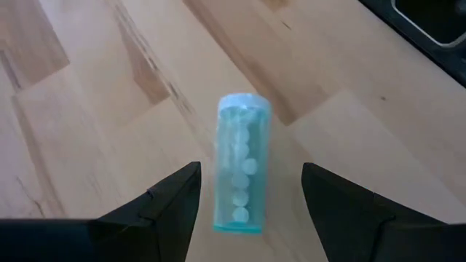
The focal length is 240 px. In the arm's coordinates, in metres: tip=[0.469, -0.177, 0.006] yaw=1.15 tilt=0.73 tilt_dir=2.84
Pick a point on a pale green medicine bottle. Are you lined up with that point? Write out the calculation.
Pale green medicine bottle: pixel (245, 108)
Where the gripper would land if it went straight down: (256, 176)
Offset right in the picture ≈ -0.004 m
Offset up in the picture ≈ 0.030 m
Picture right, in the arm's axes = (cos(yaw), sin(yaw)) = (cos(1.15), sin(1.15)) = (0.408, 0.913)
Picture up, in the arm's axes = (-sin(yaw), cos(yaw)) = (-0.913, 0.408)
Move = offset right × picture right + offset up × picture up = -0.004 × (0.408, 0.913) + 0.030 × (-0.913, 0.408) = (-0.029, 0.009) m
Target = tip + move = (0.469, -0.177) + (-0.029, 0.009) = (0.440, -0.168) m
Distance to move = √((-0.029)² + 0.009²) = 0.030 m
Lined up (within 0.02 m)? 0.030 ≥ 0.02, so no
